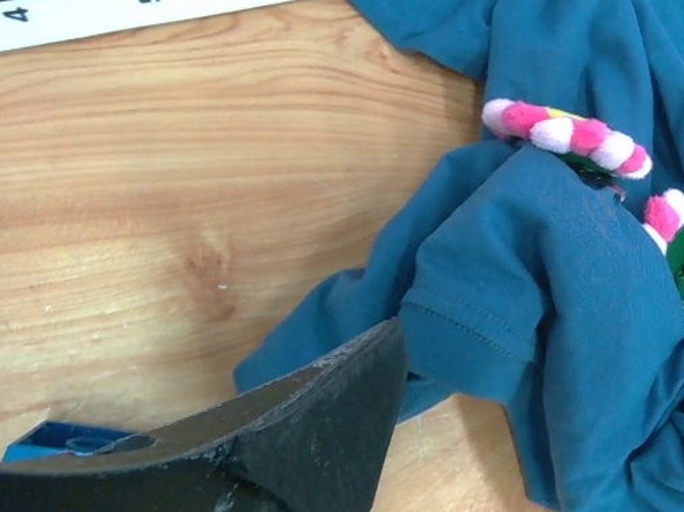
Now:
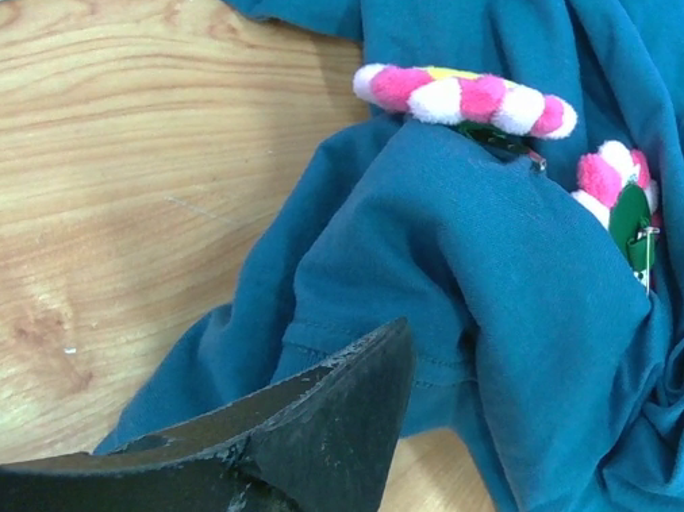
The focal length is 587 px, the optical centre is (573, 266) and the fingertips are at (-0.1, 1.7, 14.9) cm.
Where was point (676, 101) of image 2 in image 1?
out of view
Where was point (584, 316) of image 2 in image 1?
[639, 323]
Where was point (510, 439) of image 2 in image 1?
[563, 416]
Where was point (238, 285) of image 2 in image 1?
[371, 252]
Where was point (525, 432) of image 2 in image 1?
[577, 411]
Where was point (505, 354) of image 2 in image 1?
[575, 339]
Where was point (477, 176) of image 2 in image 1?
[575, 195]
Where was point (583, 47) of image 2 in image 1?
[658, 112]
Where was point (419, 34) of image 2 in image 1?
[532, 81]
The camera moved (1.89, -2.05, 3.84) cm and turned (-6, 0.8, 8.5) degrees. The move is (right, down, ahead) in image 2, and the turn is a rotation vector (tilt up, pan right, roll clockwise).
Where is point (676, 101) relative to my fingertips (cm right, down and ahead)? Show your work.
Match in image 1: out of view, so can't triangulate
Depth ~ 26.6 cm
Right of the camera = (x - centre x) * depth / focal length = (676 - 573) * 26.6 / 587 = 4.7 cm
Down from the camera = (y - centre y) * depth / focal length = (101 - 266) * 26.6 / 587 = -7.5 cm
From the fingertips = (right, down, depth) - fingertips = (4.7, -7.5, 26.6) - (-0.1, 1.7, 14.9) = (4.8, -9.2, 11.7) cm
Between the fingers? no
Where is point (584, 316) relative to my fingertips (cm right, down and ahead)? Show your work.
Match in image 1: (639, 323)
Lens distortion: small
Corrected for the turn = (639, 323) rotated by (6, -0.8, -8.5) degrees = (634, 252)
Disparity in y = 252 - 316 = -64 px
Pixels from centre = 252 - 266 = -14 px
Depth = (focal length * move down - pixels from centre * move ahead) / disparity = (587 * (-2.05) - (-14) * 3.84) / (-64) = (-1203.35 - (-53.76)) / (-64) = -1149.59 / (-64) = 18.0 cm
Right of the camera = (x - centre x) * depth / focal length = (584 - 573) * 18.0 / 587 = 0.3 cm
Down from the camera = (y - centre y) * depth / focal length = (316 - 266) * 18.0 / 587 = 1.5 cm
From the fingertips = (right, down, depth) - fingertips = (0.3, 1.5, 18.0) - (-0.1, 1.7, 14.9) = (0.4, -0.2, 3.1) cm
Between the fingers? no
